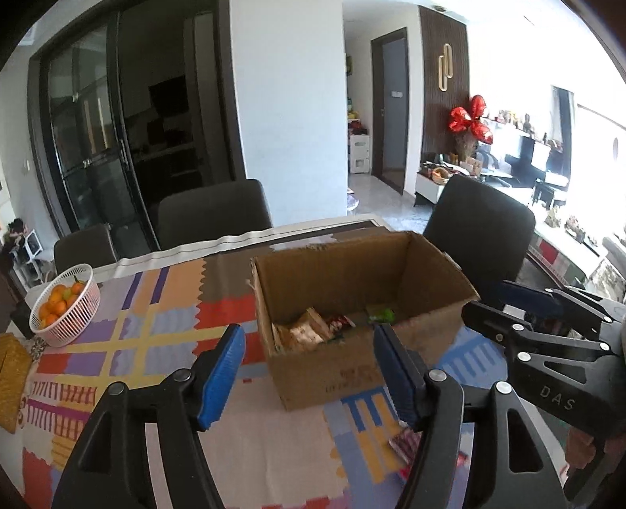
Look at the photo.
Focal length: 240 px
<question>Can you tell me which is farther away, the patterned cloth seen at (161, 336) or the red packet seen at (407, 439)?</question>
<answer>I think the patterned cloth.</answer>
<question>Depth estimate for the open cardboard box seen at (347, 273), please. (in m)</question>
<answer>That's 0.35 meters.</answer>
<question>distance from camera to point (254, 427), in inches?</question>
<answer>Point (254, 427) sits about 10 inches away.</answer>
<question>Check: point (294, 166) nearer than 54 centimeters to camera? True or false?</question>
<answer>false</answer>
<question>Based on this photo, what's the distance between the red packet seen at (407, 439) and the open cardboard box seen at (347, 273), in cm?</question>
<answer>25 centimeters</answer>
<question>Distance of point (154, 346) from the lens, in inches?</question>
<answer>Close to 14 inches.</answer>
